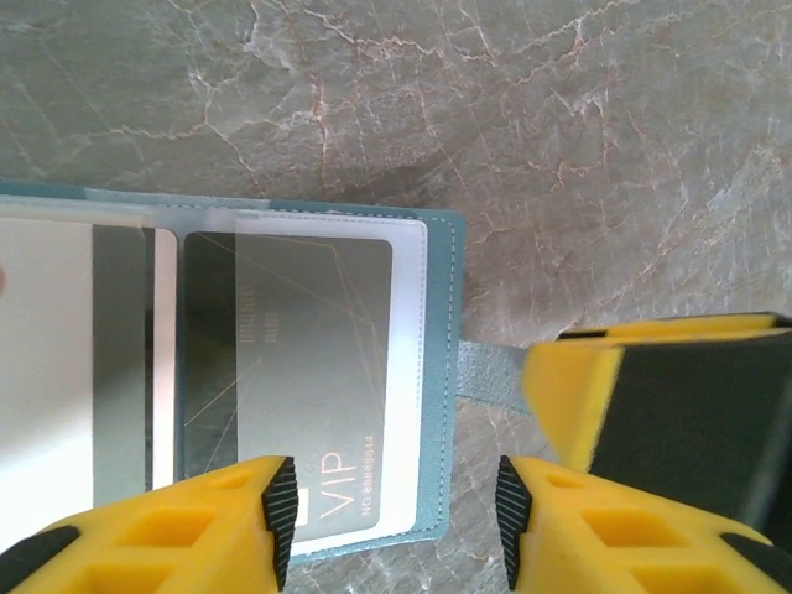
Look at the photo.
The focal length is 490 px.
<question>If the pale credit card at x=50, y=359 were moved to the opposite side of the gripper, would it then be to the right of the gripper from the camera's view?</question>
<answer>yes</answer>
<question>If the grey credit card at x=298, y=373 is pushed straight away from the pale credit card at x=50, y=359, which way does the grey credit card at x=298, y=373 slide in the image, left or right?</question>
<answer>right</answer>
